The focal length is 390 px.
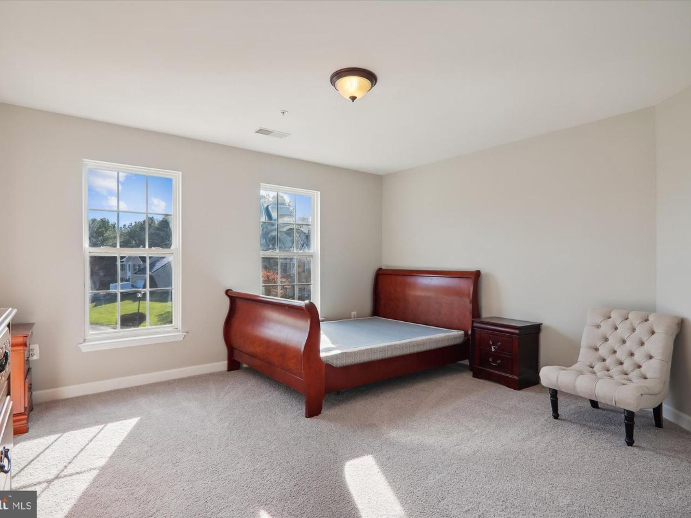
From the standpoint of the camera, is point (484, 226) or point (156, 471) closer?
point (156, 471)

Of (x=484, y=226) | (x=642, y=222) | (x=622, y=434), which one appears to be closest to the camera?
(x=622, y=434)

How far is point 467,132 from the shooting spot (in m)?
3.85

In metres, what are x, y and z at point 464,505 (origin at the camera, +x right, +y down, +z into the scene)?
(0.58, 1.20, 1.93)

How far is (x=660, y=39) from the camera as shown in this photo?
7.38 feet

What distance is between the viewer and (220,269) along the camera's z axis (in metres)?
4.20

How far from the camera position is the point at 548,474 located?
221 centimetres

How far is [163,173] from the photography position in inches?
154

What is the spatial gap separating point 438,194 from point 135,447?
4047 millimetres

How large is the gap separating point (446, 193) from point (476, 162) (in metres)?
0.53

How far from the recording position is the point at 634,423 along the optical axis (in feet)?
9.54

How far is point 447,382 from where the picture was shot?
12.8 feet

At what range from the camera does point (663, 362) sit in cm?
274

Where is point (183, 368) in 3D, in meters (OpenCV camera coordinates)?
(-1.64, 1.11, 3.95)

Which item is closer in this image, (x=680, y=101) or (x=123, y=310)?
(x=680, y=101)

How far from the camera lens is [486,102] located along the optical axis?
313cm

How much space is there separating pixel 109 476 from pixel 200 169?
9.44ft

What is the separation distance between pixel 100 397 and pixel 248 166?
267 cm

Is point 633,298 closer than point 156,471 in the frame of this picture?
No

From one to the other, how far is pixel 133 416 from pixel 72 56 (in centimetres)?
251

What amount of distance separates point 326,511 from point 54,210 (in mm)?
3214

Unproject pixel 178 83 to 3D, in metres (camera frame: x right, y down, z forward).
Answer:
(-1.18, -1.24, 2.77)

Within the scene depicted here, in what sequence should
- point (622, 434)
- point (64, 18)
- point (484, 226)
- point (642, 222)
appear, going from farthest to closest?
point (484, 226) → point (642, 222) → point (622, 434) → point (64, 18)
